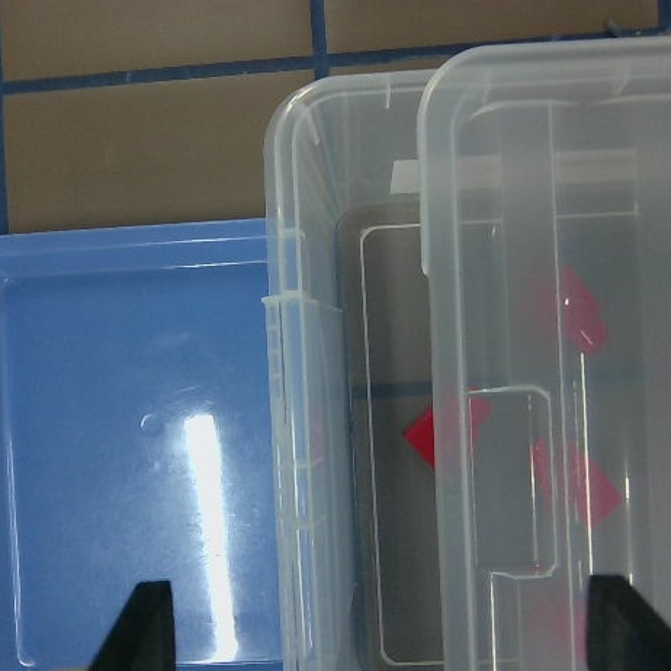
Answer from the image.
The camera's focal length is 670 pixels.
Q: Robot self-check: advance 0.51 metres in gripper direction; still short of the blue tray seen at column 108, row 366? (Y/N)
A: N
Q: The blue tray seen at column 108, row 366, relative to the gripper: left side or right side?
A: left
